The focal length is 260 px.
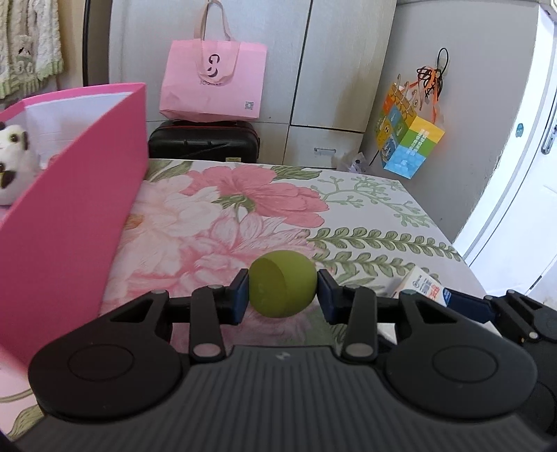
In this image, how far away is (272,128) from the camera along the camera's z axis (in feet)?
3.205

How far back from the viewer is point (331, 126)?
1025 millimetres

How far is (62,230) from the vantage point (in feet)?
0.337

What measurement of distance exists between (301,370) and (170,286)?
155mm

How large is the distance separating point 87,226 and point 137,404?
14.2 cm

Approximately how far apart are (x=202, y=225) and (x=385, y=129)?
736 millimetres

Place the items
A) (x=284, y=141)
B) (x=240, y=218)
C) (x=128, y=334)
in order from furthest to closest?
(x=284, y=141) > (x=240, y=218) > (x=128, y=334)

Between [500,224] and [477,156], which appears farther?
[500,224]

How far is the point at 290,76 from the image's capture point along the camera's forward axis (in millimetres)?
856

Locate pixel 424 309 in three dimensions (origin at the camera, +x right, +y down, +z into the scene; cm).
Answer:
(5.3, 3.5, 8.1)

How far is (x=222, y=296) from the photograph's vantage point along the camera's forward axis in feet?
0.341

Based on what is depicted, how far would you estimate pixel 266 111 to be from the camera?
3.038 ft

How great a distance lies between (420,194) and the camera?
731 mm

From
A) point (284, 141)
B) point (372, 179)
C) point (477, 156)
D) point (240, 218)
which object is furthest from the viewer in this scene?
point (284, 141)

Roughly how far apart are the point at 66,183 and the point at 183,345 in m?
0.121

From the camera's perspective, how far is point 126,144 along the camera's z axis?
205 mm

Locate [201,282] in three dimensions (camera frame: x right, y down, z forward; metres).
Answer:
(-0.061, 0.052, 0.187)

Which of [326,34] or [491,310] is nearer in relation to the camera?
[491,310]

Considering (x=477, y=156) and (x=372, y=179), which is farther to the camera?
(x=477, y=156)

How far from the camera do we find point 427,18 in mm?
607

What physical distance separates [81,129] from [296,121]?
0.840m

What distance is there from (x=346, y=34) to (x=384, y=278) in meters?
0.934

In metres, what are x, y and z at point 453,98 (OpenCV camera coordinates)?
(0.489, -0.329, 0.565)
